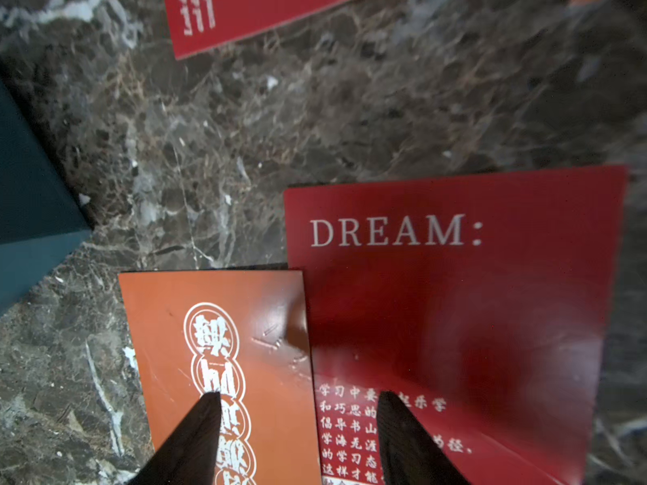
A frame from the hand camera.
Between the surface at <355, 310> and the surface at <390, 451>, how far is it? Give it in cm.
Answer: 4.3 cm
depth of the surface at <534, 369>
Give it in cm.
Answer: 9.9 cm
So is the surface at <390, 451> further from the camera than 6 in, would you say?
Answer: no
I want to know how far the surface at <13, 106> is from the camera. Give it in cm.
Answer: 11.4 cm
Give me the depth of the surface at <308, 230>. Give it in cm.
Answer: 10.6 cm
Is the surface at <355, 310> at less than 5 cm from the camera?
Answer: no
